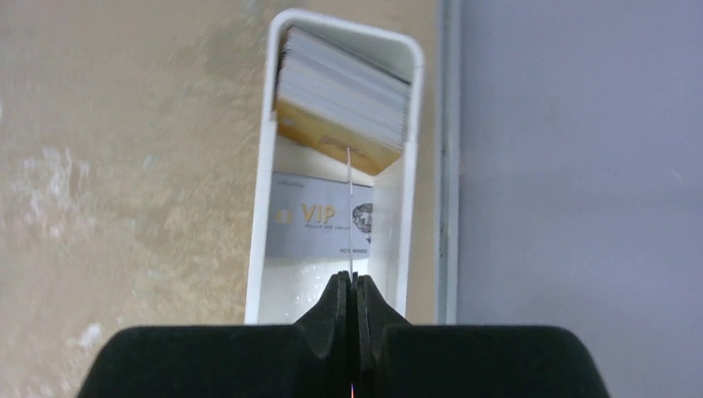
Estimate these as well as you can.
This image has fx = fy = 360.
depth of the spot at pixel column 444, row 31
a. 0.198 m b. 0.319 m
b. 0.319 m
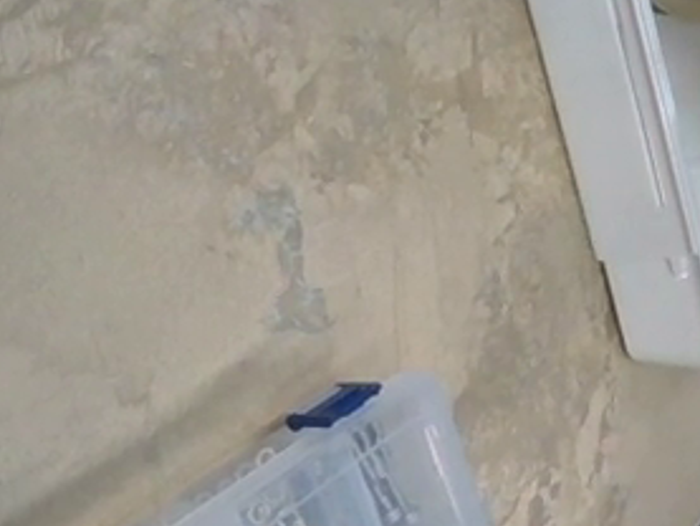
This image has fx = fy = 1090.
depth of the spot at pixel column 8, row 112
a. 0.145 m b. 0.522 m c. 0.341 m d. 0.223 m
c. 0.341 m
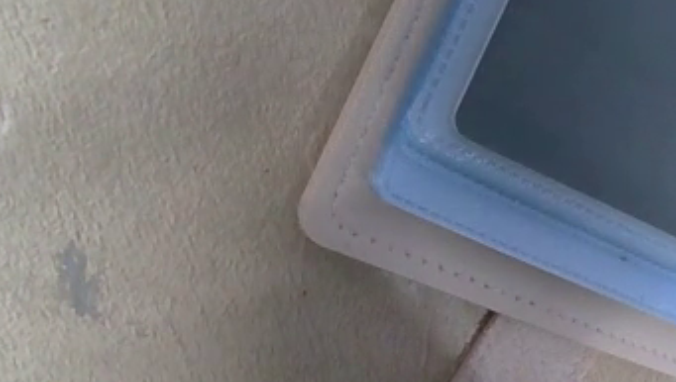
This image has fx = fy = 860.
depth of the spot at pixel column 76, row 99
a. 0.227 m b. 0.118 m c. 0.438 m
b. 0.118 m
